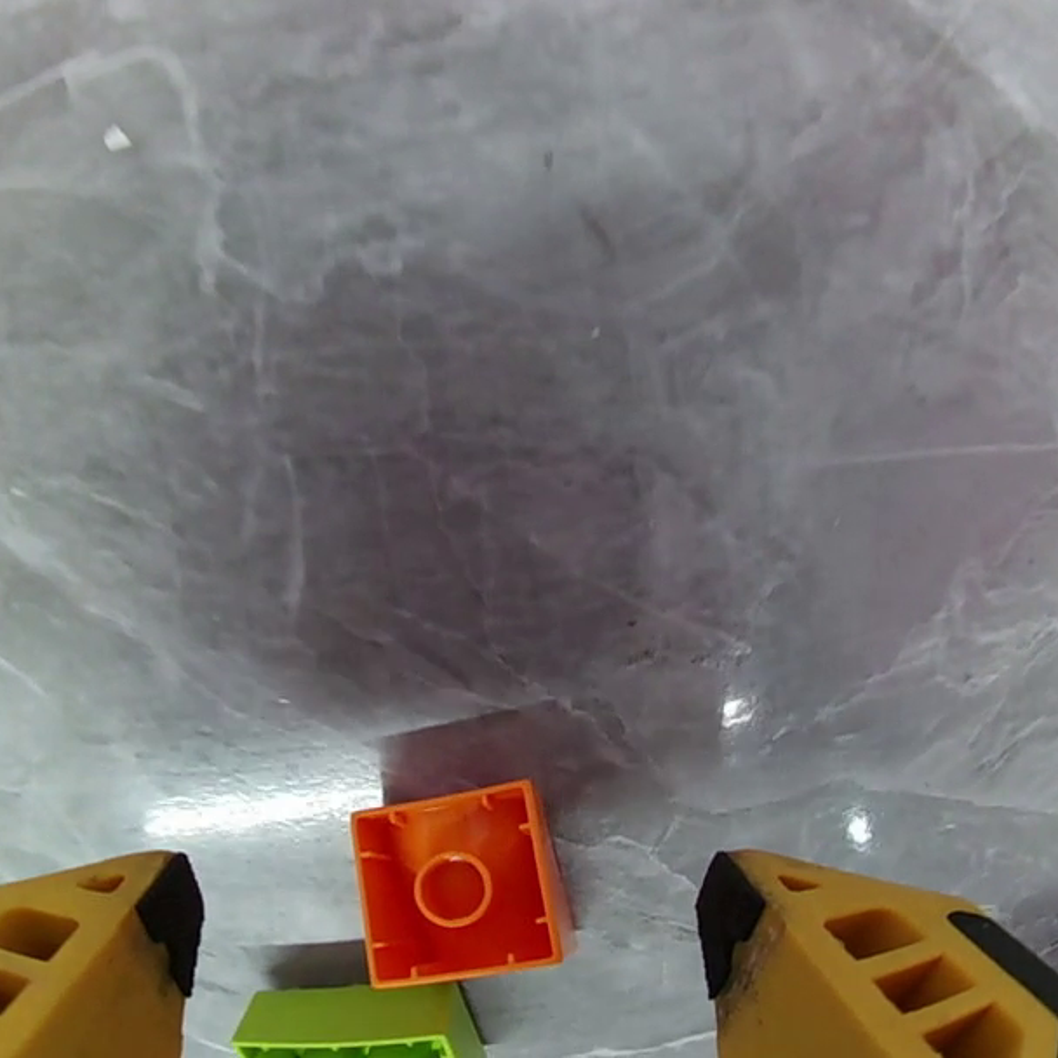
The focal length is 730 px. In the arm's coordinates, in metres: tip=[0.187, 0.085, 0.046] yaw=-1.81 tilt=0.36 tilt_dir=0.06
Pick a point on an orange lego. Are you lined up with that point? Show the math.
Orange lego: pixel (460, 883)
Going straight down, the gripper lands at: (473, 809)
Offset right in the image ~ -0.001 m
Offset up in the image ~ -0.012 m
Image right, in the arm's axes = (cos(yaw), sin(yaw)) = (cos(-1.81), sin(-1.81)) = (-0.237, -0.972)
Image up, in the arm's axes = (-sin(yaw), cos(yaw)) = (0.972, -0.237)
Move = offset right * image right + offset up * image up = -0.001 * (-0.237, -0.972) + (-0.012) * (0.972, -0.237) = (-0.011, 0.004) m
Target = tip + move = (0.187, 0.085) + (-0.011, 0.004) = (0.176, 0.089) m
Length of the move = sqrt((-0.011)**2 + 0.004**2) = 0.012 m
Lined up (within 0.02 m)? 0.012 < 0.02, so yes
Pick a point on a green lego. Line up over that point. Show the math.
Green lego: pixel (305, 1022)
Going straight down, the gripper lands at: (473, 809)
Offset right in the image ~ -0.034 m
Offset up in the image ~ -0.056 m
Image right, in the arm's axes = (cos(yaw), sin(yaw)) = (cos(-1.81), sin(-1.81)) = (-0.237, -0.972)
Image up, in the arm's axes = (-sin(yaw), cos(yaw)) = (0.972, -0.237)
Move = offset right * image right + offset up * image up = -0.034 * (-0.237, -0.972) + (-0.056) * (0.972, -0.237) = (-0.046, 0.046) m
Target = tip + move = (0.187, 0.085) + (-0.046, 0.046) = (0.141, 0.131) m
Length of the move = sqrt((-0.046)**2 + 0.046**2) = 0.065 m
Lined up already (within 0.02 m)? 0.065 >= 0.02, so no
